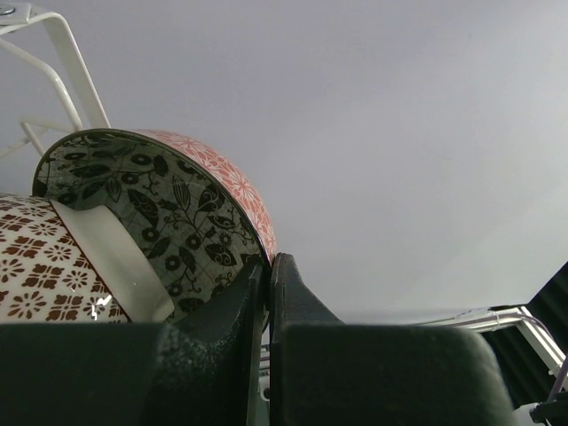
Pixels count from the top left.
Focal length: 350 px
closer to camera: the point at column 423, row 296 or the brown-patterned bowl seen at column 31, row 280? the brown-patterned bowl seen at column 31, row 280
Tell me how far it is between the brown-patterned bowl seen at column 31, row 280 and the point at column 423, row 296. 72.5 cm
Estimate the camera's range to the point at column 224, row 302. 9.2 cm
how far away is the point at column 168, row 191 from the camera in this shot 16.8 cm
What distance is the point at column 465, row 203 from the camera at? 54.5 cm
